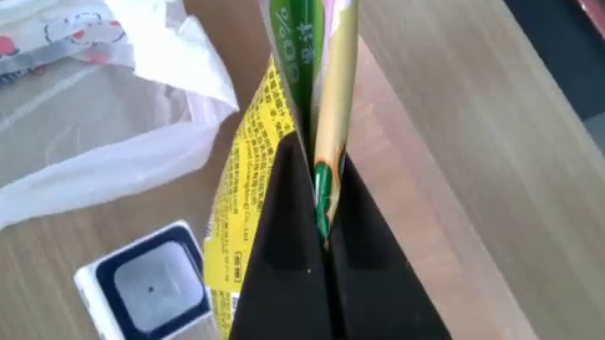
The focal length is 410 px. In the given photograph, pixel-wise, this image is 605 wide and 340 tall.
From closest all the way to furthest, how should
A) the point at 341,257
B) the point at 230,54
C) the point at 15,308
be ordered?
1. the point at 341,257
2. the point at 15,308
3. the point at 230,54

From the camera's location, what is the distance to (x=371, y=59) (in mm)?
291

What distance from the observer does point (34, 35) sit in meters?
0.40

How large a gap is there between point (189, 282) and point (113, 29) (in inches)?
11.56

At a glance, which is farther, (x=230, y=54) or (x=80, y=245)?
(x=230, y=54)

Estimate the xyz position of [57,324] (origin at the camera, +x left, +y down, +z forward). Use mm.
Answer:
(230, 145, 366)

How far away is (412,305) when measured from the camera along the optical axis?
74 millimetres

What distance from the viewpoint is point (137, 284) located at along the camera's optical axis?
0.37 metres

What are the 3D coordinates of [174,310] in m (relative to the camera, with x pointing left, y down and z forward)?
(0.122, 0.134, 0.381)

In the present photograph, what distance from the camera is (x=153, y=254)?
1.259ft

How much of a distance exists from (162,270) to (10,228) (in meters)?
0.15

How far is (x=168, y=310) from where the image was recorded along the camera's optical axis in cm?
37.9

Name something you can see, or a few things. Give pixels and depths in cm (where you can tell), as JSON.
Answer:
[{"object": "white barcode scanner", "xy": [148, 292], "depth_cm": 37.4}, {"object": "pouch", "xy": [291, 56]}]

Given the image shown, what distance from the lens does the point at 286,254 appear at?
3.32 inches

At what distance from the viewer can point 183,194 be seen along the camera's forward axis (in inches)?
18.26

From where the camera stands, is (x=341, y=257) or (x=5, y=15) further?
(x=5, y=15)

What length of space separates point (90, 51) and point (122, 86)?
5.1 centimetres

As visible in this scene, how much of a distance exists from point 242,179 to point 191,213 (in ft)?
1.15
